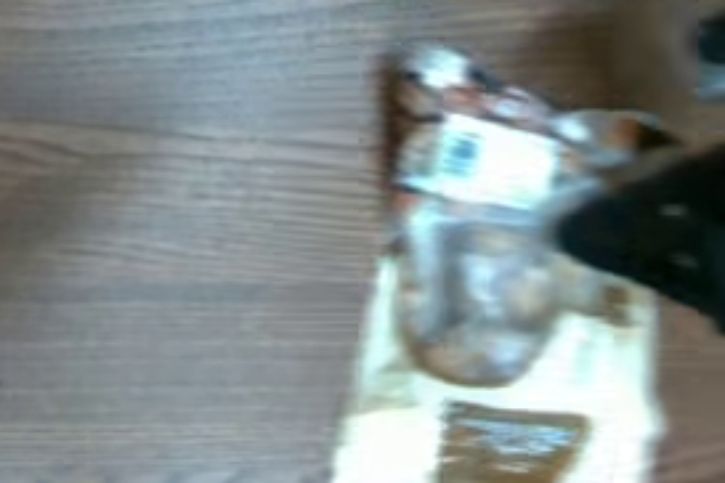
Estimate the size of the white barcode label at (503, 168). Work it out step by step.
True size ≈ 6.0 cm
Endpoints: (437, 151), (550, 181)
Size in the image = √((550 - 437)² + (181 - 151)²) = 117 px
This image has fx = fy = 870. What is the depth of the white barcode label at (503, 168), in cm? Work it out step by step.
Depth = focal length · true size / size in the image = 870 · 6.0 / 117 = 44.6 cm
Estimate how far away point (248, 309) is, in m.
0.41
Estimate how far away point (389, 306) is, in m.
0.42
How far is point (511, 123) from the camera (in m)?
0.42
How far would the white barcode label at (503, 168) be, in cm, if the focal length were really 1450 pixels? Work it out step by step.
Depth = focal length · true size / size in the image = 1450 · 6.0 / 117 = 74.4 cm
